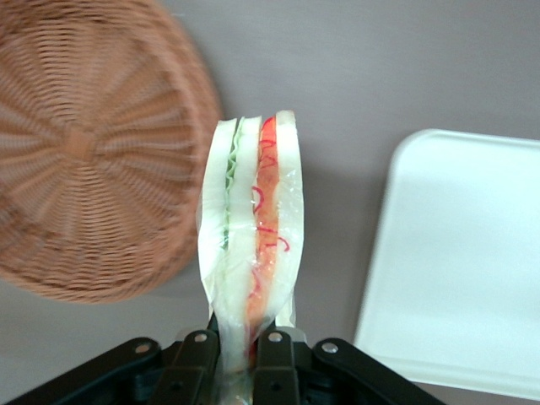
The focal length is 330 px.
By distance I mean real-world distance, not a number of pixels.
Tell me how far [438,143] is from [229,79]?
199mm

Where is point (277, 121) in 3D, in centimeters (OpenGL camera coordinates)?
(0.3, 4.8, -18.2)

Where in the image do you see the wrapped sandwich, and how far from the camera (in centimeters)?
(251, 254), 13.9 centimeters

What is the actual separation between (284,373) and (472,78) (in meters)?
0.300

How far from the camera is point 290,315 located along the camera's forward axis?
13.0 centimetres

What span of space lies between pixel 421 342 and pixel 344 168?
210 millimetres

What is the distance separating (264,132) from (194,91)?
0.326 ft

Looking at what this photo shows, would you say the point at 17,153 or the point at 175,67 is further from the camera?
the point at 17,153

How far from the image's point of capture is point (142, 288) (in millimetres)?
299

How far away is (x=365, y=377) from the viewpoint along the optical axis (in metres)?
0.094

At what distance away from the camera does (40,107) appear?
0.306 m

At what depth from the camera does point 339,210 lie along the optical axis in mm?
323

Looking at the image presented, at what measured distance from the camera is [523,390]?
35.7 centimetres

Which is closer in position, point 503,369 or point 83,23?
point 83,23

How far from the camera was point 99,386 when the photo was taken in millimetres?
92

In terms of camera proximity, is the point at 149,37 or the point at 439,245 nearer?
the point at 149,37

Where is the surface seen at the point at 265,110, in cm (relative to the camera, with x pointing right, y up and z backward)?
(-0.6, 8.9, -30.2)

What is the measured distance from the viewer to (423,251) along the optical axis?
32.6cm
